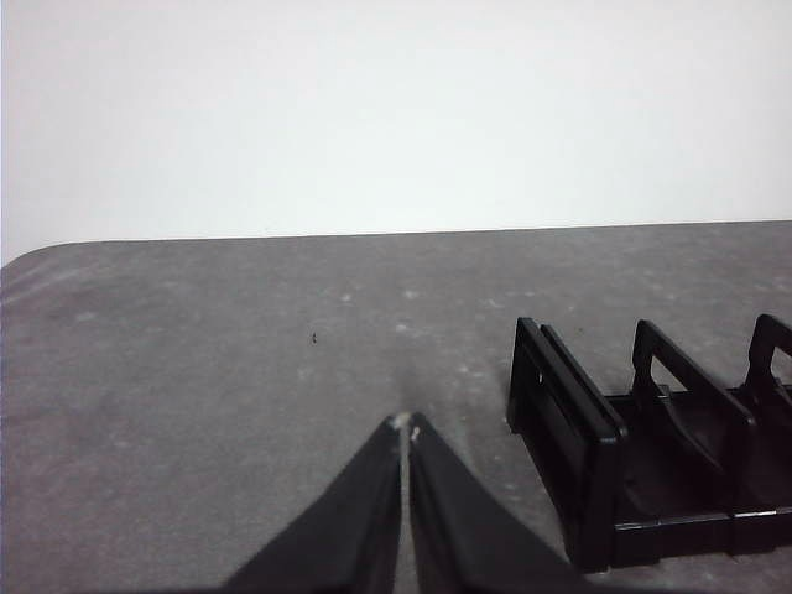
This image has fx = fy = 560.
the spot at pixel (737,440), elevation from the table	62mm
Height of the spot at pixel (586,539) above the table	21mm
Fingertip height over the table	155mm
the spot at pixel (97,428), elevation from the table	0mm
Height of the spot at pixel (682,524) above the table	20mm
